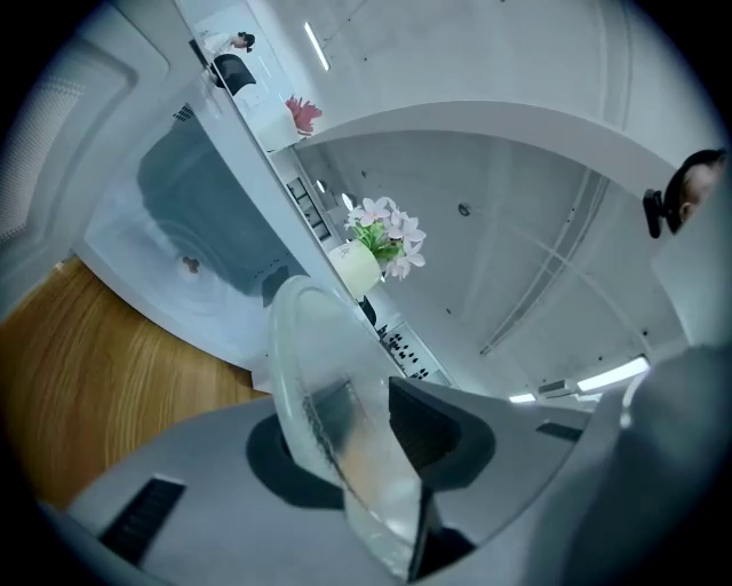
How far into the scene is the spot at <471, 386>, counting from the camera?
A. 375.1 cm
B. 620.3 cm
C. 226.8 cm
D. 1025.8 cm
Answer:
A.
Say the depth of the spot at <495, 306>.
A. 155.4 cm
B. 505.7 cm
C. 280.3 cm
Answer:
C.
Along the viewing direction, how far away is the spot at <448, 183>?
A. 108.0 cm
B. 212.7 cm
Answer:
B.
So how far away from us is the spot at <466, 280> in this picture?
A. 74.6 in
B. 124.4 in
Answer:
B.
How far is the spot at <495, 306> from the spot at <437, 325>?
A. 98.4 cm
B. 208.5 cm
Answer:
B.
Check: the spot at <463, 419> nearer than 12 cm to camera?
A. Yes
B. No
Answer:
A.
